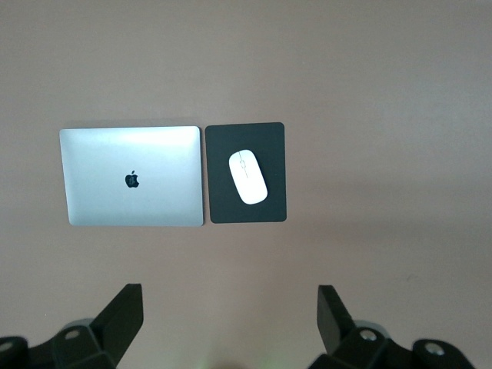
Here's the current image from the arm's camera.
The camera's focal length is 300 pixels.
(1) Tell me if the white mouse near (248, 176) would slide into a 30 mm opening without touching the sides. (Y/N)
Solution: N.
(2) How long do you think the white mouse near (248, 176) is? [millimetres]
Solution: 111 mm end to end.
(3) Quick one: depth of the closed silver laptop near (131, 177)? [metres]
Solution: I'd say 0.632 m.
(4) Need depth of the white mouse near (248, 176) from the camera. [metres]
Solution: 0.600 m or so.
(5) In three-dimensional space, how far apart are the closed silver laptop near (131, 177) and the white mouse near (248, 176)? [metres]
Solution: 0.252 m
